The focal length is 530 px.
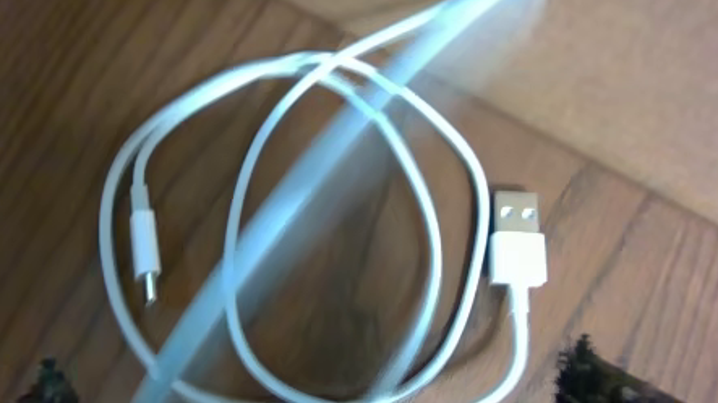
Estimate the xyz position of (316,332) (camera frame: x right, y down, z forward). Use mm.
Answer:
(-12, 36, 141)

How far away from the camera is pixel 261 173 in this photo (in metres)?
0.148

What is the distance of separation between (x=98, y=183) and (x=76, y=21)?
0.049m

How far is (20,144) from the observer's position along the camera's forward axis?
137mm

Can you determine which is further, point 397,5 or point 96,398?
point 397,5

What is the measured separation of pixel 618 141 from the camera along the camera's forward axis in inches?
6.35

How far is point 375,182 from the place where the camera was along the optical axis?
15.4cm

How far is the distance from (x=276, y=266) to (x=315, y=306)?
0.015 meters

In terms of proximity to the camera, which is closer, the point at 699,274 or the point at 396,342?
the point at 396,342

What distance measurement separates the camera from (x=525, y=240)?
15.2 centimetres

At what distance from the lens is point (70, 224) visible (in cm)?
13.5

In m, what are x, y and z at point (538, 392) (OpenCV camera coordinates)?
(0.050, 0.053, 0.149)

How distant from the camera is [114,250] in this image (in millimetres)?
137

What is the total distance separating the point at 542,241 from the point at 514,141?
32 millimetres

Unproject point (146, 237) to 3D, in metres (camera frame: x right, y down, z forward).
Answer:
(-0.057, 0.010, 0.136)

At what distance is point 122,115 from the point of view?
0.473ft

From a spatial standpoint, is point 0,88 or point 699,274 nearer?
point 0,88

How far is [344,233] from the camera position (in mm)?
149

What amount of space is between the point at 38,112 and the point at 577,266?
0.526 feet

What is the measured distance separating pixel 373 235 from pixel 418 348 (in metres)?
0.034

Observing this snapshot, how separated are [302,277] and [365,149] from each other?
41 millimetres
